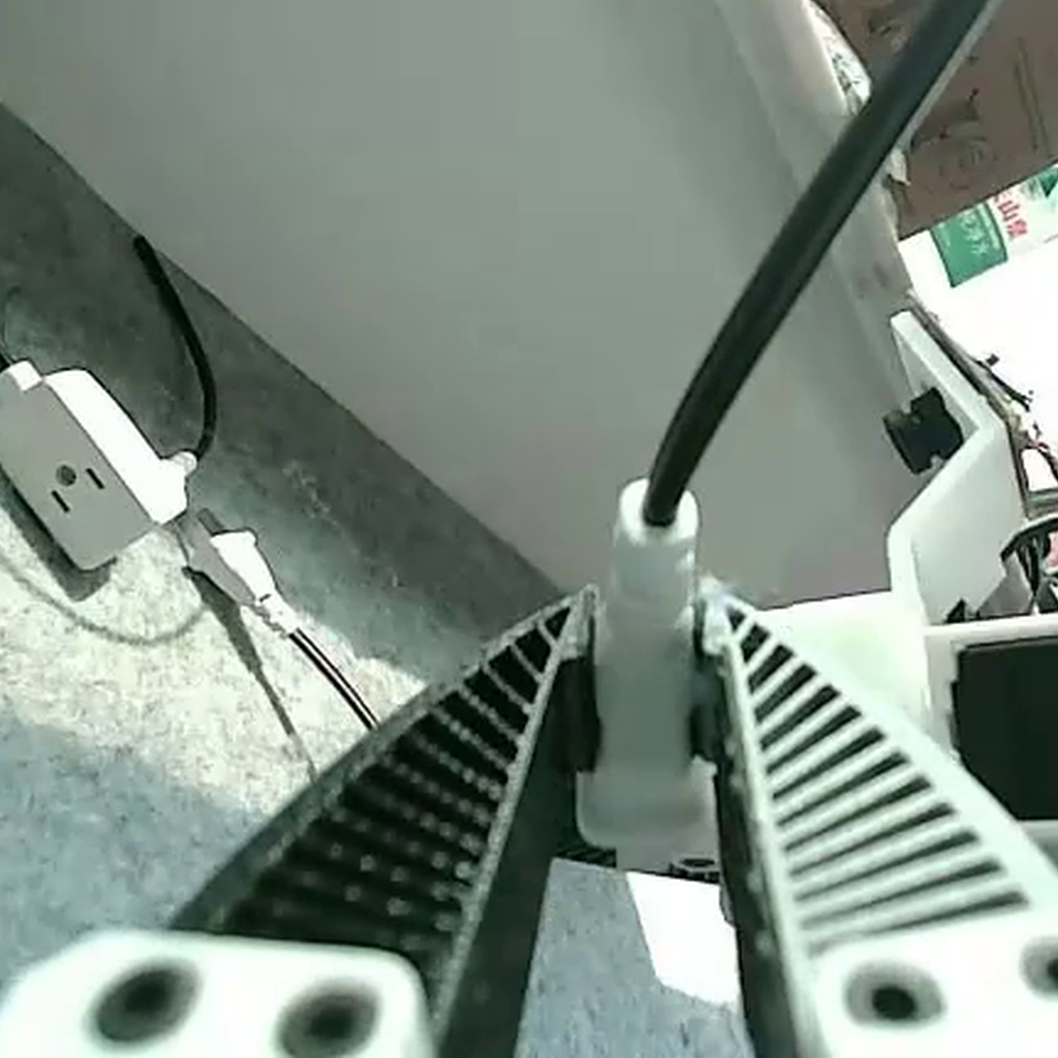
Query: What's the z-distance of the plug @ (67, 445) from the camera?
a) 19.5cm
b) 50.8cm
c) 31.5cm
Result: c) 31.5cm
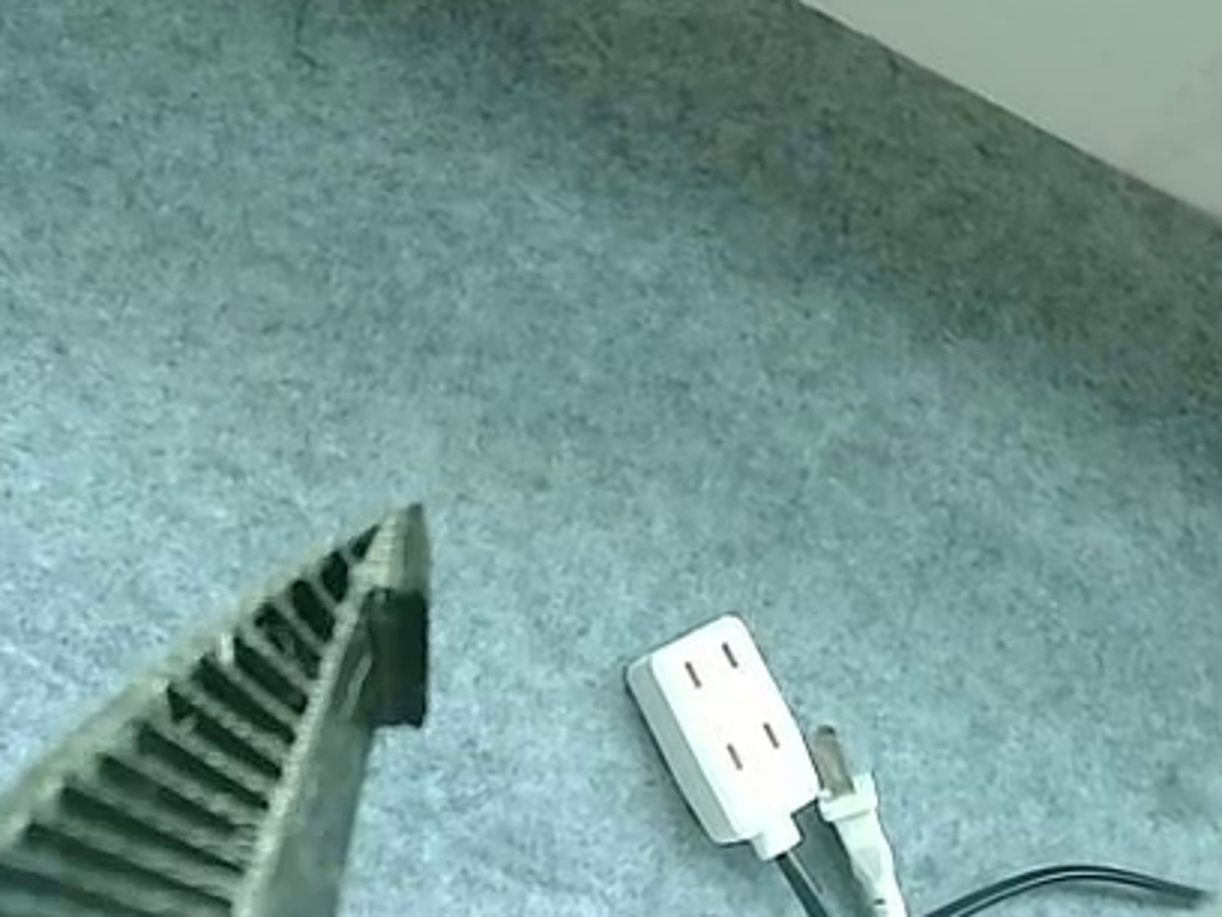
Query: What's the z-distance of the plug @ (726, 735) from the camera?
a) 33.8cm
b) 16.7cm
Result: a) 33.8cm
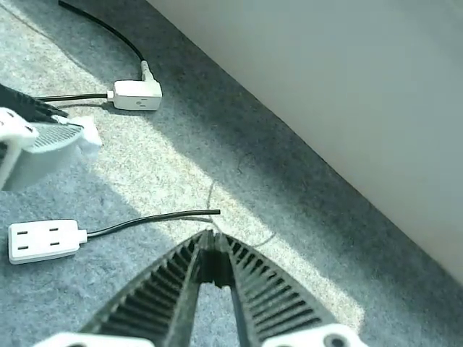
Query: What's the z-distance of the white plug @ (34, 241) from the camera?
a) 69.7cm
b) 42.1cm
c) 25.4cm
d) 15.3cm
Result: c) 25.4cm
